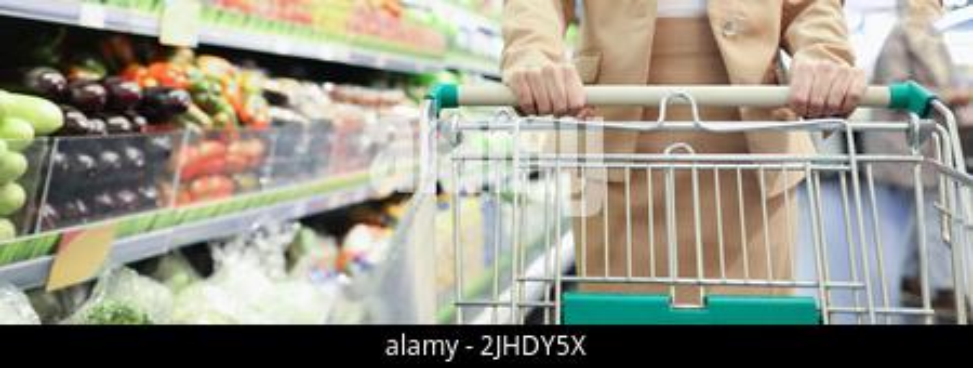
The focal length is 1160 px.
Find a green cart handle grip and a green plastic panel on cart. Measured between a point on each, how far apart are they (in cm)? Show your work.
Green cart handle grip: pixel (699, 96), depth ~ 126.1 cm
Green plastic panel on cart: pixel (686, 314), depth ~ 119.5 cm
Difference in the image plane ~ 23.2 cm
Depth difference = 126.1 - 119.5 = 6.6 cm
Distance = sqrt(difference in the image plane**2 + depth difference**2) = sqrt(23.2**2 + 6.6**2) = 24.1 cm
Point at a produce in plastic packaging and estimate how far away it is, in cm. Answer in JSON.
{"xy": [126, 301], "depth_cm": 169.9}
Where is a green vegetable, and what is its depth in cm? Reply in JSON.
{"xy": [115, 314], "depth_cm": 165.9}
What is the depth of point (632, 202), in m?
1.437
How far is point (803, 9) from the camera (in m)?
1.441
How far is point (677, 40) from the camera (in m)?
1.443
